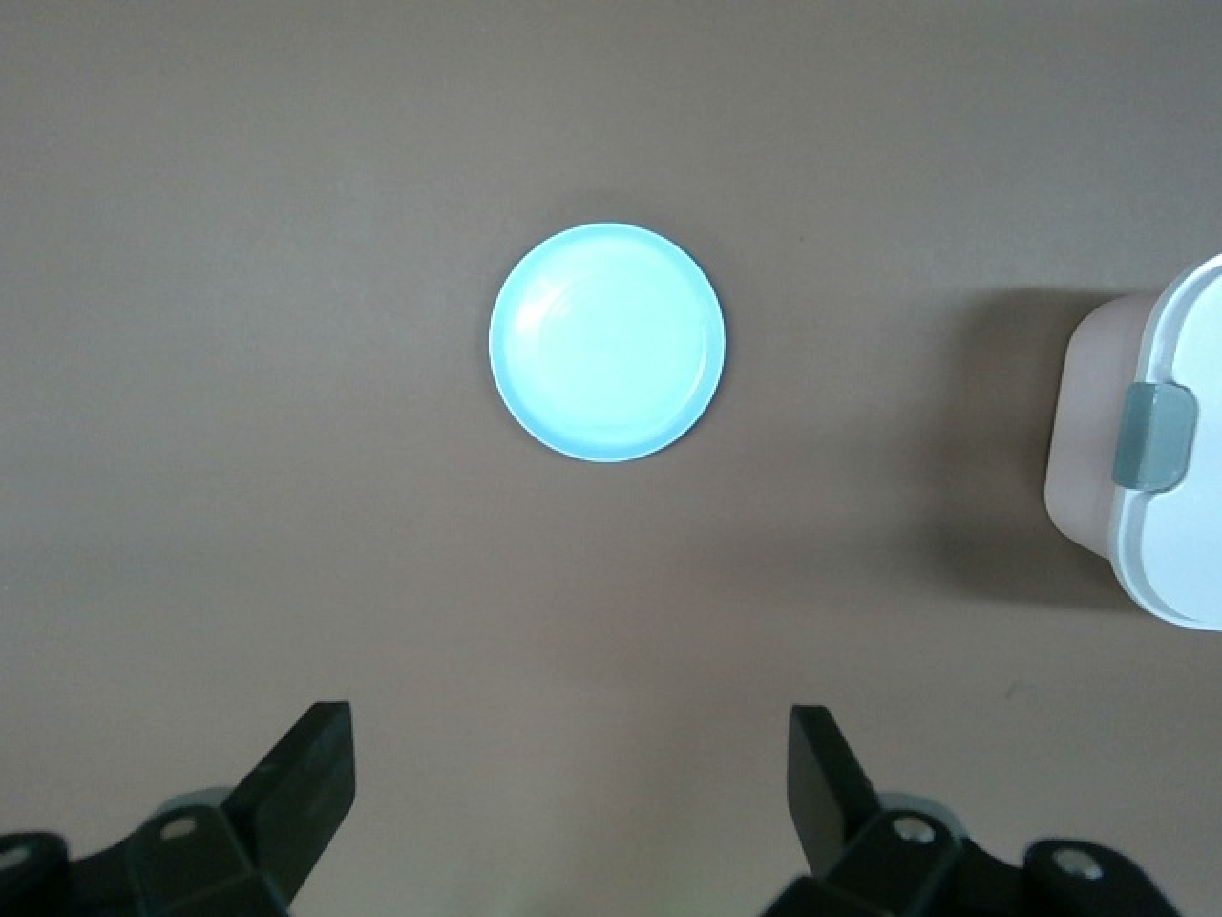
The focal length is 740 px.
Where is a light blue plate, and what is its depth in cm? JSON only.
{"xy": [608, 329], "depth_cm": 59.0}
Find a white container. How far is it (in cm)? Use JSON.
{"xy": [1135, 457], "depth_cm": 44.7}
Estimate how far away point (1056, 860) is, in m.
0.097
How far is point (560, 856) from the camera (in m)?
0.665
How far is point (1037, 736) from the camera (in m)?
0.635
